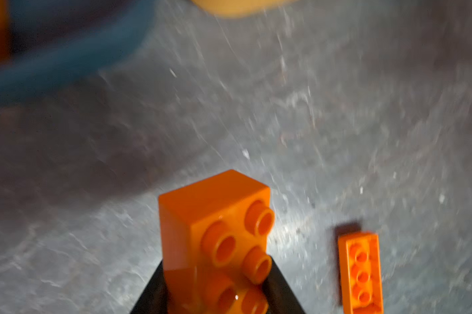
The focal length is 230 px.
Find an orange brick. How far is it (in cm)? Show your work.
Pixel: (359, 261)
Edge pixels: (341, 279), (380, 275)
Apparent size = sqrt((380 - 341)^2 + (279 - 275)^2) = 39 px
True size: about 3.5 cm
Depth = focal length * true size / apparent size = 230 * 3.5 / 39 = 20.6 cm
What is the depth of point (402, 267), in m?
0.212
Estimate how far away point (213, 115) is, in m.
0.173
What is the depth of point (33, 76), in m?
0.092
